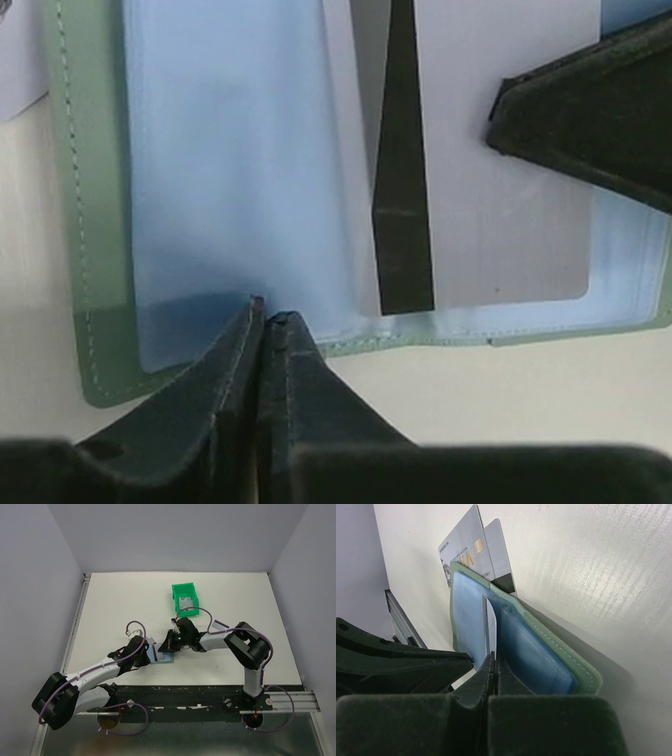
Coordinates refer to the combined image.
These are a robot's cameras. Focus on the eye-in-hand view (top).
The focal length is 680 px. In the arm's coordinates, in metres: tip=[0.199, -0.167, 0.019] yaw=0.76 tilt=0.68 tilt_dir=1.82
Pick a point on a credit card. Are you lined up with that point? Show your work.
Credit card: pixel (502, 8)
Where the gripper would land if lowered straight down: (264, 320)
Error right in the picture: about 0.049 m
Error up in the picture: about 0.067 m
Picture right, in the arm's axes = (cos(yaw), sin(yaw)) = (cos(0.76), sin(0.76)) = (0.725, 0.689)
Picture up, in the arm's axes = (-sin(yaw), cos(yaw)) = (-0.689, 0.725)
Move = error right * picture right + error up * picture up = 0.049 * (0.725, 0.689) + 0.067 * (-0.689, 0.725) = (-0.011, 0.082) m
Target = tip + move = (0.199, -0.167) + (-0.011, 0.082) = (0.188, -0.085) m
Length of the move = sqrt((-0.011)^2 + 0.082^2) = 0.083 m
Lined up (within 0.02 m)? 0.083 >= 0.02, so no
